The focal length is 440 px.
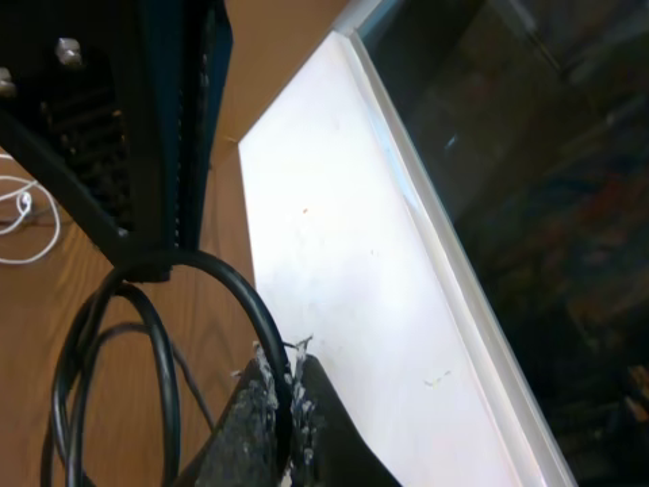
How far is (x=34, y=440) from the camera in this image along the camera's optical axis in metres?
0.463

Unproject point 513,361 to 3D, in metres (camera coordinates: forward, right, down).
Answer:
(0.513, 0.208, 0.132)

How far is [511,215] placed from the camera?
5.376 feet

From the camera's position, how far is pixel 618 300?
227.8cm

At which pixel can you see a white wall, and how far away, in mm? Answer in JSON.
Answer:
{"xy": [390, 272], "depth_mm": 621}

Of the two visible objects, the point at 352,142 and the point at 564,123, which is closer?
the point at 352,142

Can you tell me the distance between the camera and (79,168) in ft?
0.385

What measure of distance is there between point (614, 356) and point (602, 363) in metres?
0.061

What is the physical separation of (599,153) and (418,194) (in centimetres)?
108.3

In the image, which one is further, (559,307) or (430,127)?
(559,307)

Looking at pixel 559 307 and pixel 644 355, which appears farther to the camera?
pixel 559 307

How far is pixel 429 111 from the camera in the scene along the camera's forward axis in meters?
0.851

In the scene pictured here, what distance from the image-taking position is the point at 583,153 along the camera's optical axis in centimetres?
142.2

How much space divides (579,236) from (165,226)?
1.994m

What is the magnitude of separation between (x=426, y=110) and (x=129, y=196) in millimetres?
800

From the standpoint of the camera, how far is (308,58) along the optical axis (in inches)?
37.19

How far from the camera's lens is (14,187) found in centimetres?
61.0

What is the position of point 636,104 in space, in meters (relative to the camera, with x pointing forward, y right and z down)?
(1.296, 0.852, -0.383)
